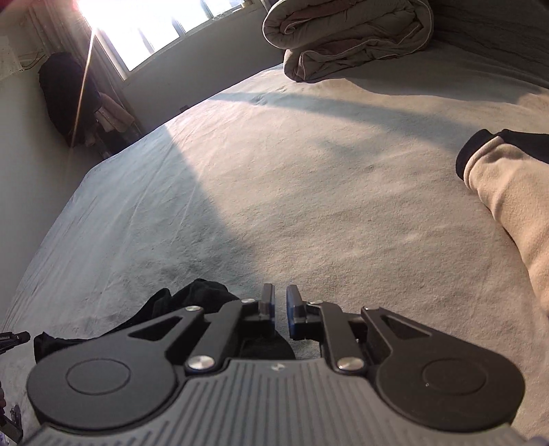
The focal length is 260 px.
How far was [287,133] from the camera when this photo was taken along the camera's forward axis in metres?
0.419

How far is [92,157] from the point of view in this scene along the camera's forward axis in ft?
6.577

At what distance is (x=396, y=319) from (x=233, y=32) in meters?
2.329

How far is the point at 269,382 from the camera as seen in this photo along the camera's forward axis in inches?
1.97

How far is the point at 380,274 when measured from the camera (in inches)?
7.27

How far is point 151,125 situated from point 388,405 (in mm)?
2633

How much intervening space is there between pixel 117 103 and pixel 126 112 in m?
0.153

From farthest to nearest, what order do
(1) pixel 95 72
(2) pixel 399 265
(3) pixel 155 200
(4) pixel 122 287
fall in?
1. (1) pixel 95 72
2. (3) pixel 155 200
3. (4) pixel 122 287
4. (2) pixel 399 265

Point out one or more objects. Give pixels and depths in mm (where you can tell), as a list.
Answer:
- bed [292, 171]: 332 mm
- beige garment [507, 191]
- crumpled black garment [192, 302]

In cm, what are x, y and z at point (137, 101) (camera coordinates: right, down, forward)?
(-131.7, -120.4, 195.1)

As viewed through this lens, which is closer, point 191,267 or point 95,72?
point 191,267

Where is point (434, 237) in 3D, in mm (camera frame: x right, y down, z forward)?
(131, 8, 182)

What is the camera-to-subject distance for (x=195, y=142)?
0.643 m

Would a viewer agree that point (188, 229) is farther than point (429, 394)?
Yes

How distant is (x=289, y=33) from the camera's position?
54.1cm

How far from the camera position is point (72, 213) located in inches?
36.11

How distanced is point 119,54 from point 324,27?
230.9 centimetres

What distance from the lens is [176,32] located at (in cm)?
166.4
